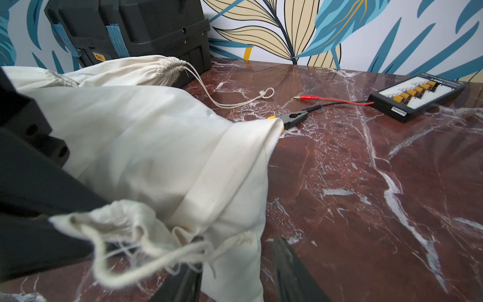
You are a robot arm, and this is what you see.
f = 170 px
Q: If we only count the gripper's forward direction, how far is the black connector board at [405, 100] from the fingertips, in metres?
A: 0.225
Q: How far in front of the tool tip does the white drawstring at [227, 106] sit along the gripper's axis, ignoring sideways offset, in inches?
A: 11.6
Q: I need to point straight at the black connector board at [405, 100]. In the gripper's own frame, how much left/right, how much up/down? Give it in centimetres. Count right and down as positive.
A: [+27.7, -2.9]
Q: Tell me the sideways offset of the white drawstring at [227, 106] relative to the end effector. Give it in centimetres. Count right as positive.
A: -2.4
